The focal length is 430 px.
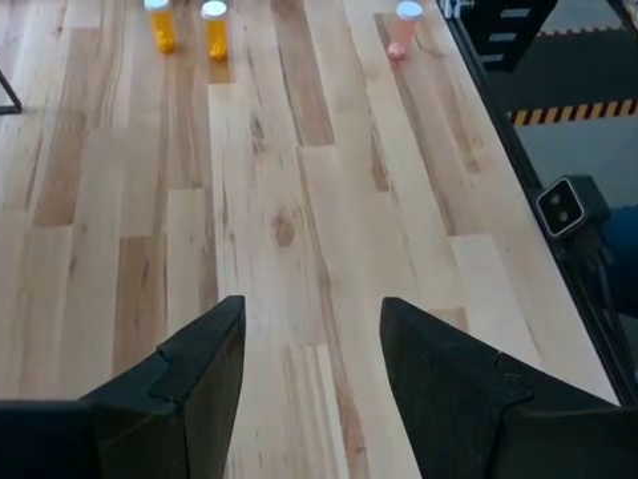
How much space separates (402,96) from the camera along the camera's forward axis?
504 mm

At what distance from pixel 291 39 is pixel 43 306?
1.347 feet

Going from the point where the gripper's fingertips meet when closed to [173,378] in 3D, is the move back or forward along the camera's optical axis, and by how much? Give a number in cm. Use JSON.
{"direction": "back", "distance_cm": 4.7}

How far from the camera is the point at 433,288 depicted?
39.5 centimetres

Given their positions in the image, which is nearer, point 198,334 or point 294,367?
point 198,334

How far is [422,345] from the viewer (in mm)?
85

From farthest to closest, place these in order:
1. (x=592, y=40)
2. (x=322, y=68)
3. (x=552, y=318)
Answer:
(x=592, y=40) > (x=322, y=68) > (x=552, y=318)

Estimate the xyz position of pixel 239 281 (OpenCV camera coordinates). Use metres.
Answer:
(-0.071, 0.037, 0.378)

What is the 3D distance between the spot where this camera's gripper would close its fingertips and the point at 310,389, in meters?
0.25

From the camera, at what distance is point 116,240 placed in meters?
0.38

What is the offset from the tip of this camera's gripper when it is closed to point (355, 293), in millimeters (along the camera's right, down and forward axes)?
(31, 28, 275)

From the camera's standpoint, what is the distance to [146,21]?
1.715ft

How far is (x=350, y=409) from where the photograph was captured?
339mm

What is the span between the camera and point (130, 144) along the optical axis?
43.3 centimetres

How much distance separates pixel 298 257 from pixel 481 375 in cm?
32.9

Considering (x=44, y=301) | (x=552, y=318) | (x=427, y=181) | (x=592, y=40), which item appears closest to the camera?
(x=44, y=301)

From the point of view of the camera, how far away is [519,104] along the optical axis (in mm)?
1650

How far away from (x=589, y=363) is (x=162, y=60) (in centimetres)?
53.1

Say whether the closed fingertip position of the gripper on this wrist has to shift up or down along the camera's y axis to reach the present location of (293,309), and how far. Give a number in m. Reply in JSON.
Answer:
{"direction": "down", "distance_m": 0.040}

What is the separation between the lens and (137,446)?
41 mm

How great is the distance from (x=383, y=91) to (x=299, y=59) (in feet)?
0.35

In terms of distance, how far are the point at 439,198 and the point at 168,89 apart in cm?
31.9

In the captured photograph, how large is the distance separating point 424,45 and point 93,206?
1.423 feet

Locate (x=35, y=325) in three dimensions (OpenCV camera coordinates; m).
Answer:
(-0.237, 0.072, 0.338)

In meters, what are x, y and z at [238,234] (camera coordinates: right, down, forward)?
(-0.076, -0.004, 0.399)

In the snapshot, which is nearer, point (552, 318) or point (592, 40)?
point (552, 318)

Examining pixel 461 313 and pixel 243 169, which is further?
pixel 243 169
